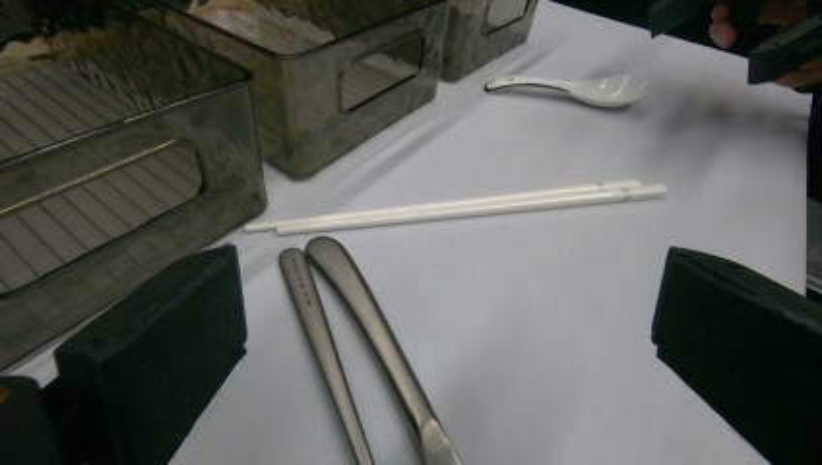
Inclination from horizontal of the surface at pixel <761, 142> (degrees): 0°
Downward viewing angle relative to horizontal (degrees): 47°
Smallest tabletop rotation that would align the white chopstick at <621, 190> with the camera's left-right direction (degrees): 13°
